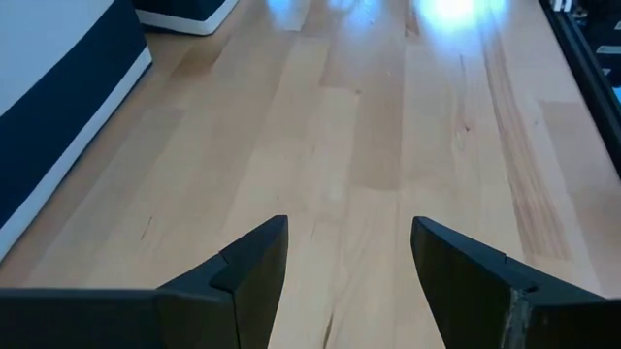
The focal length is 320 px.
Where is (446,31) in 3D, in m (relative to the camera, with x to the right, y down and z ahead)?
(0.198, -0.217, 0.462)

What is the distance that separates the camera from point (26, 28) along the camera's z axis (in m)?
0.238

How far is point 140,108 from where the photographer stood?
37.6 centimetres

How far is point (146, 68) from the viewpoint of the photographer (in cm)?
41.2

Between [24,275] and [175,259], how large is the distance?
0.121 m

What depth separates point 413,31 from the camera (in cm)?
46.4

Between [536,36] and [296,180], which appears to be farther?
[536,36]

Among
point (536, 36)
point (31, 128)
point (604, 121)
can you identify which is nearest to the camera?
point (31, 128)

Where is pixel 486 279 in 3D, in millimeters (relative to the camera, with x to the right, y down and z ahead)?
(35, 21, 64)

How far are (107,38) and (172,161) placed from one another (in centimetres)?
14.8

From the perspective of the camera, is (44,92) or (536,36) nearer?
(44,92)

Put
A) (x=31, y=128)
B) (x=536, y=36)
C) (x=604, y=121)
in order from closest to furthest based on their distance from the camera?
(x=31, y=128), (x=604, y=121), (x=536, y=36)

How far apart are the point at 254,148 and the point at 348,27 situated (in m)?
0.268

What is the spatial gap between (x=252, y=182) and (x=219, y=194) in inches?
1.29

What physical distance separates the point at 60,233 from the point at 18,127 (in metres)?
0.095

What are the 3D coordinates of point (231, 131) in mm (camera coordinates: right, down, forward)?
(-90, -51, 347)

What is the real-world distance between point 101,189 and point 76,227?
0.137 feet

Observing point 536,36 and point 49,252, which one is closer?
point 49,252

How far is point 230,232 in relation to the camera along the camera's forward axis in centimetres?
27.5

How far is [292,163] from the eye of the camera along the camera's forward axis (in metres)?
0.319

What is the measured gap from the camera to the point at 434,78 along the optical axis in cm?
39.8

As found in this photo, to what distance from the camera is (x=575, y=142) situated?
0.330 meters

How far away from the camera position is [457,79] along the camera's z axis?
0.396 meters
